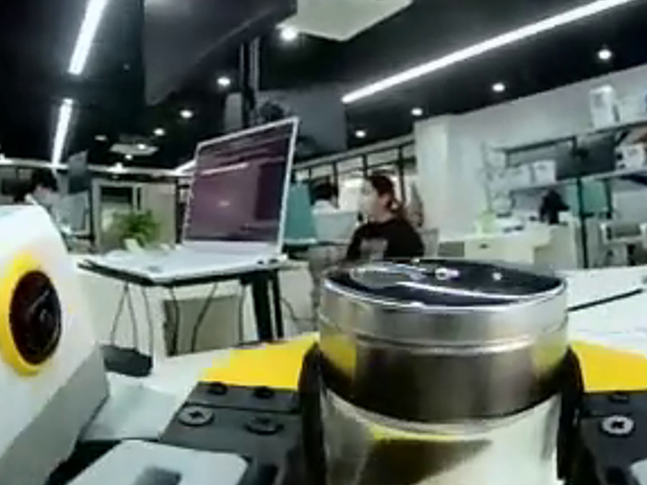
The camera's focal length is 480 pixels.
1. Pixel <418, 436> is it farther from camera than pixel <643, 237>?
No.
2. Pixel <226, 145> is it farther from camera than pixel <300, 441>?
Yes.
3. Pixel <391, 91> is it farther from camera than pixel <242, 413>?
Yes.
4. Please tell me the depth of pixel <37, 100> as seen from the camera.
5.090 metres.
5. Quick check: how far is pixel <643, 237> from pixel <300, 441>?
4.406 metres.
